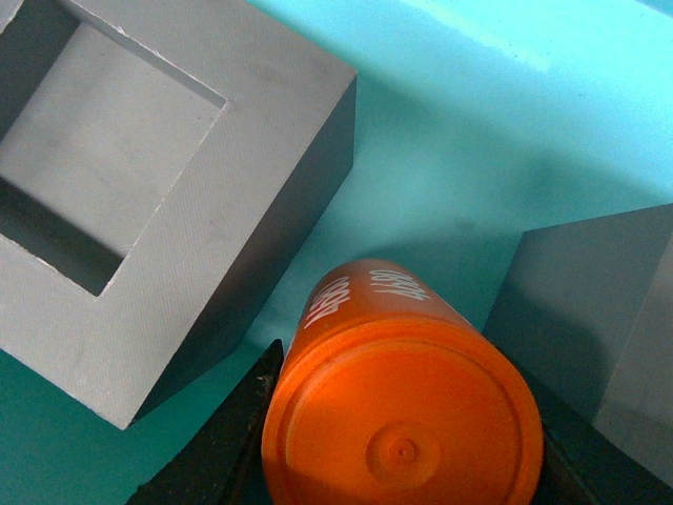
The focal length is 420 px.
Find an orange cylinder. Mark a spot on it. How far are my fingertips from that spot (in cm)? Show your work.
Where the fingertips would meet: pixel (370, 351), depth ≈ 10.0 cm
Orange cylinder: pixel (398, 407), depth ≈ 6.4 cm
Forward = object depth - fingertip depth = 6.4 - 10.0 = -3.6 cm
Right of the fingertips ≈ 0.1 cm
Down from the fingertips ≈ 0.0 cm
Distance = √(forward² + right² + down²) = √((-3.6)² + 0.1² + 0.0²) = 3.6 cm
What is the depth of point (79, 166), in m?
0.099
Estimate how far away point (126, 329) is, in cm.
8.5
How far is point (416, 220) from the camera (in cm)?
16.2
